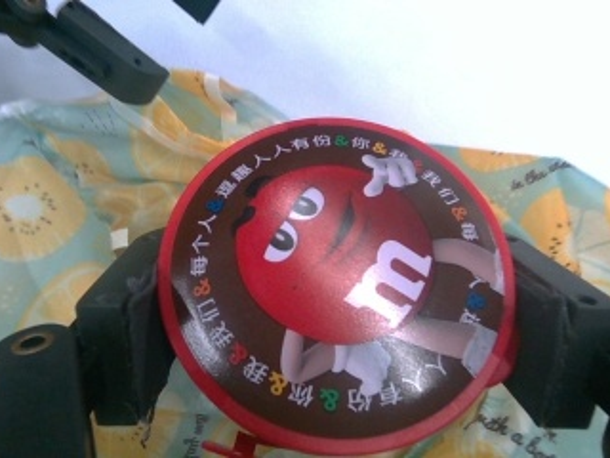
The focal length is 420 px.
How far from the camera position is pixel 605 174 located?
0.812 ft

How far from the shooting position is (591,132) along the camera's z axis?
0.261 metres

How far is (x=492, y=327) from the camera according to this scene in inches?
2.97

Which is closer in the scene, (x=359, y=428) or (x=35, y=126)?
(x=359, y=428)

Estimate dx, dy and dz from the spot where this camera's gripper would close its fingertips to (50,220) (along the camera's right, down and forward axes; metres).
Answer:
(-0.105, -0.010, 0.047)

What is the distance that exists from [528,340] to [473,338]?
0.039 ft

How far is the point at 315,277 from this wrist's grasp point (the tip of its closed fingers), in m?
0.035

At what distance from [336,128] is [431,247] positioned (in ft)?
0.110

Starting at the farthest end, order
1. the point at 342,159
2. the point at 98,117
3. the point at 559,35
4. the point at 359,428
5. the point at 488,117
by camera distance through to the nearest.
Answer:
the point at 559,35 > the point at 488,117 > the point at 98,117 > the point at 342,159 > the point at 359,428

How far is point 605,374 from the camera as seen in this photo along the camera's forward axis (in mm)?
69

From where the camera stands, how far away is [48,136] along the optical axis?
0.607 ft

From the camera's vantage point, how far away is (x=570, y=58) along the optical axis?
0.952 feet

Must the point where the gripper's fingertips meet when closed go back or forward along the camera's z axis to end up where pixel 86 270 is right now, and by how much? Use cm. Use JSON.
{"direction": "forward", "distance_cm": 4.2}

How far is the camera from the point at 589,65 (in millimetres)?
288

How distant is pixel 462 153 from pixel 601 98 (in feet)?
0.472

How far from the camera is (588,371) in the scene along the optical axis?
0.071 meters

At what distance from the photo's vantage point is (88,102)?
0.190m

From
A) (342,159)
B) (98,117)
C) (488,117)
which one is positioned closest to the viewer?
(342,159)

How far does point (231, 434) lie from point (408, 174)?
0.124 meters

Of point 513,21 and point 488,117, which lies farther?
point 513,21

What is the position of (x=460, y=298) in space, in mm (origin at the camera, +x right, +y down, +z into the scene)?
(29, 13, 77)

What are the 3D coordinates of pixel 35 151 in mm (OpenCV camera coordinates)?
(-118, -34, 175)

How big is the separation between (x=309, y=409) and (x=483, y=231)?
0.157 ft

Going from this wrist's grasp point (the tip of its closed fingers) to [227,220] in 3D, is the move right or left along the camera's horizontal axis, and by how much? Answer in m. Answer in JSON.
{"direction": "left", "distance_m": 0.019}

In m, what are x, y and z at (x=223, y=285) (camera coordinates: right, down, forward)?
(-0.015, 0.010, 0.077)

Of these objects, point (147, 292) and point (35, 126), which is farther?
point (35, 126)

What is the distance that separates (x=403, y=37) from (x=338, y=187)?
25.0 cm
